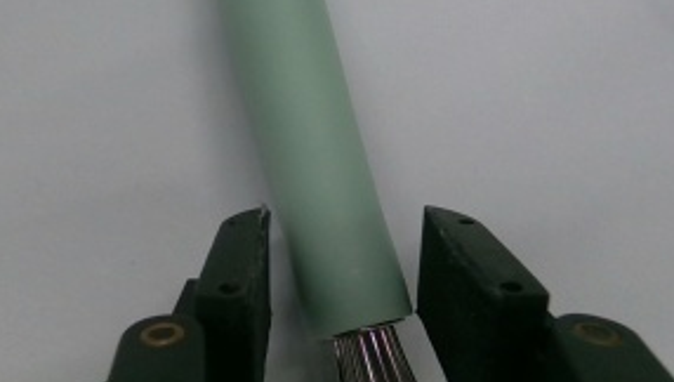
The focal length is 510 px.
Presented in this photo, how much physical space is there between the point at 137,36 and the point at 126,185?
0.040 metres

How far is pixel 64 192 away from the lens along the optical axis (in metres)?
0.122

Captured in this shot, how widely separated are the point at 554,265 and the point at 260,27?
0.093m

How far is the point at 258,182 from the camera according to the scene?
12.8 cm

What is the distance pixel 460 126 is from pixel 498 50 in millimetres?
25

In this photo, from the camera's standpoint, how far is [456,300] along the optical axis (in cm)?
8.2

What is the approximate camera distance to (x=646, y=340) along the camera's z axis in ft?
0.432

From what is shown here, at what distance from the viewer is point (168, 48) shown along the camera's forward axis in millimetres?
133

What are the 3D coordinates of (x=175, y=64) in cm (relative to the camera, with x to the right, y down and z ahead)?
(-4.2, -3.3, 13.3)

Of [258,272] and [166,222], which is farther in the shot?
[166,222]

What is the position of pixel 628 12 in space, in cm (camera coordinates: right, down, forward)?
(8.1, -4.9, 15.3)

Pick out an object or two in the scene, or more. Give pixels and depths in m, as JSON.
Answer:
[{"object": "green handle", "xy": [312, 163], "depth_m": 0.106}]

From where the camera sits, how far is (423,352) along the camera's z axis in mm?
122

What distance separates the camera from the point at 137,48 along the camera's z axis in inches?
5.21

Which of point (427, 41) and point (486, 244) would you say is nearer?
point (486, 244)

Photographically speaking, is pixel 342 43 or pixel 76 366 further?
pixel 342 43

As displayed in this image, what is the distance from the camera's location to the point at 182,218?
124 millimetres

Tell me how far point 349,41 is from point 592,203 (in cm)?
7.6
